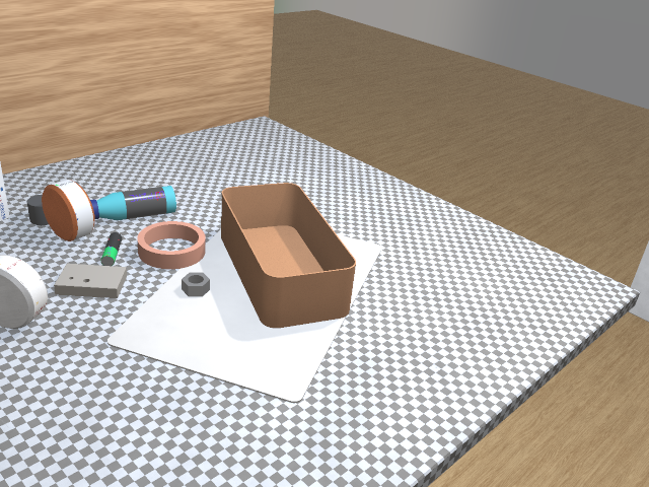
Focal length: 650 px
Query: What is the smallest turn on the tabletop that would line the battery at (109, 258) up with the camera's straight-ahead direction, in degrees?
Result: 9
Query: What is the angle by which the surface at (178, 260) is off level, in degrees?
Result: 90
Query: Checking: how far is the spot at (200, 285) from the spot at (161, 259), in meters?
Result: 0.085
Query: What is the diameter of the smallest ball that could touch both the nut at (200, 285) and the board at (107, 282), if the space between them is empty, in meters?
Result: 0.078
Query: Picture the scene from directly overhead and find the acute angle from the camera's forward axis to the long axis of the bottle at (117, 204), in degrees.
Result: 59
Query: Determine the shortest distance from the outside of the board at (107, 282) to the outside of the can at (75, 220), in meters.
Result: 0.061
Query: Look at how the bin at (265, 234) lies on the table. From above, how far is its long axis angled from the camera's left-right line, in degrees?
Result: 69
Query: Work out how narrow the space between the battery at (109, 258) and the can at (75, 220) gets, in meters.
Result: 0.024
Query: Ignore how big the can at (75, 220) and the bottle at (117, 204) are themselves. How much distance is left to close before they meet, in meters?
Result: 0.019
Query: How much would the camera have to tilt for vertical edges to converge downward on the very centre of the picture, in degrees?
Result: 60
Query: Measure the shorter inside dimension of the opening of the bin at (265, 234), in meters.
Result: 0.118
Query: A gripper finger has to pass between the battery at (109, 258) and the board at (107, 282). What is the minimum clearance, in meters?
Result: 0.019
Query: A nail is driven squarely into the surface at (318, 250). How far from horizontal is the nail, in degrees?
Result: 0
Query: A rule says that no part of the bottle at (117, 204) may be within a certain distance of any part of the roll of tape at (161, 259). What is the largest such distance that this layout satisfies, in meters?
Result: 0.055
